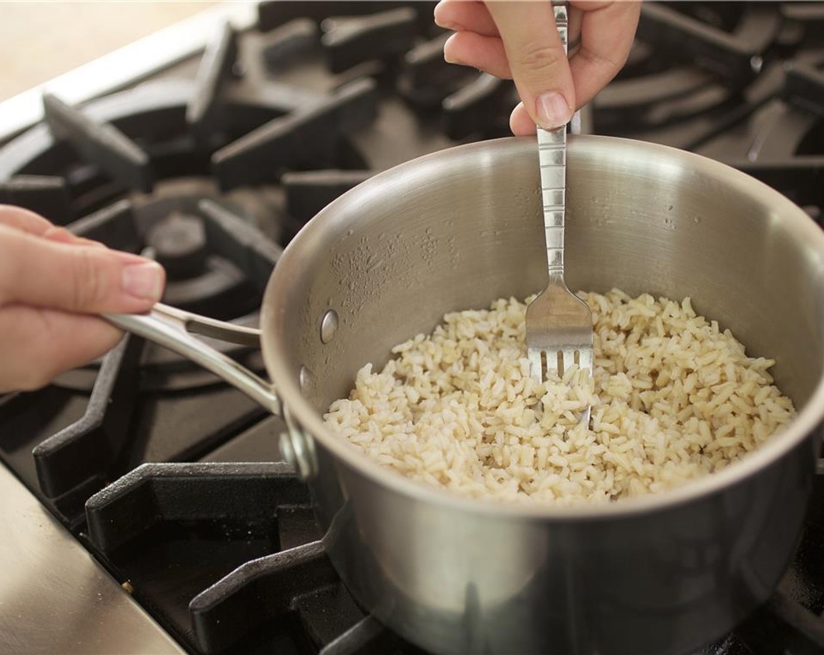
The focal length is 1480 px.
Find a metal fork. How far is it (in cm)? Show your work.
Location: (556, 302)
Opposite edges: (556, 9), (583, 417)
Span in pixels = √((583 - 556)² + (417 - 9)²) = 409 px
Real span ≈ 16.3 cm
Depth = focal length × real span / span in pixels = 1480 × 16.3 / 409 = 59.0 cm
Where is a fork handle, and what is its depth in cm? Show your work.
Location: (555, 175)
Opposite edges: (553, 277), (558, 5)
Span in pixels = √((558 - 553)² + (277 - 5)²) = 272 px
Real span ≈ 10.4 cm
Depth = focal length × real span / span in pixels = 1480 × 10.4 / 272 = 56.6 cm
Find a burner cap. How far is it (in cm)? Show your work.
Location: (179, 245)
Opposite edges: (171, 213), (188, 278)
Span in pixels = √((188 - 171)² + (278 - 213)²) = 67 px
Real span ≈ 3.1 cm
Depth = focal length × real span / span in pixels = 1480 × 3.1 / 67 = 68.5 cm
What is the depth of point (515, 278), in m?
0.616
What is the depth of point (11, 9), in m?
0.955
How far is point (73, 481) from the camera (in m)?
0.576
